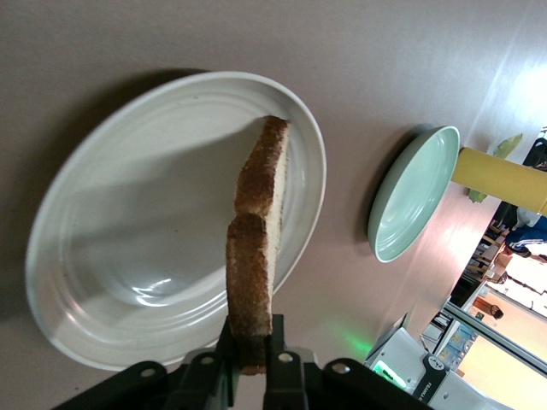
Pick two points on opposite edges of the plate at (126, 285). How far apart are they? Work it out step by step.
True size ≈ 18.6 cm
Edges: (41, 329), (307, 109)
Apparent size = √((307 - 41)² + (329 - 109)²) = 345 px
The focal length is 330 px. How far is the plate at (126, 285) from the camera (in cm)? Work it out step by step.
Depth = focal length × true size / apparent size = 330 × 18.6 / 345 = 17.8 cm
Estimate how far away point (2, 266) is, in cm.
15.5
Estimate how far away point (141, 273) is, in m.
0.194
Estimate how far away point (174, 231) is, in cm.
20.0
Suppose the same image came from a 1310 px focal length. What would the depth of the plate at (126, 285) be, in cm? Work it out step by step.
Depth = focal length × true size / apparent size = 1310 × 18.6 / 345 = 70.6 cm
